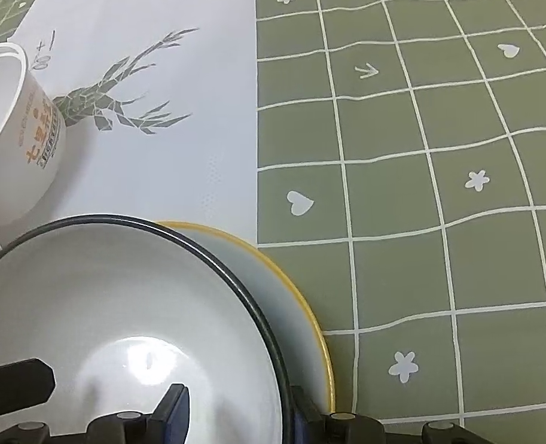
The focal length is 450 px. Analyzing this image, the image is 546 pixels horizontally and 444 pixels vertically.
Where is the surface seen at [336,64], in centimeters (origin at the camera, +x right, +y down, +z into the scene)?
(4.3, -10.6, 28.4)

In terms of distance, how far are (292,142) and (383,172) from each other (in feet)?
0.19

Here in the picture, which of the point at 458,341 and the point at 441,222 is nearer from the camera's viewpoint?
the point at 458,341

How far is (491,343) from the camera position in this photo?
0.18 m

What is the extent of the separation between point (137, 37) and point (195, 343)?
11.85 inches

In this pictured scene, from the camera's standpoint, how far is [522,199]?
8.23 inches

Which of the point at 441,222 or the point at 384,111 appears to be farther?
the point at 384,111

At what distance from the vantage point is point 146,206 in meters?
0.27

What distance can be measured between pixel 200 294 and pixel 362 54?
21.2 centimetres

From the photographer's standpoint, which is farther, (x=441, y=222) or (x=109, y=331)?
(x=441, y=222)

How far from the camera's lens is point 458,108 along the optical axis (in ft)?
0.81

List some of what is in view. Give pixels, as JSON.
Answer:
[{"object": "plate", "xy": [305, 305]}]

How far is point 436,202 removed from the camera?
0.22 m

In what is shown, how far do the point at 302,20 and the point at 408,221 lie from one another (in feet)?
0.60

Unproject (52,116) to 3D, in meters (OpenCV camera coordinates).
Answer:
(-0.155, -0.081, 0.287)

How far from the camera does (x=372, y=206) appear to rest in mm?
231

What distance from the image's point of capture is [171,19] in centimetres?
35.4

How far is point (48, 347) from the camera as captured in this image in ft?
0.51
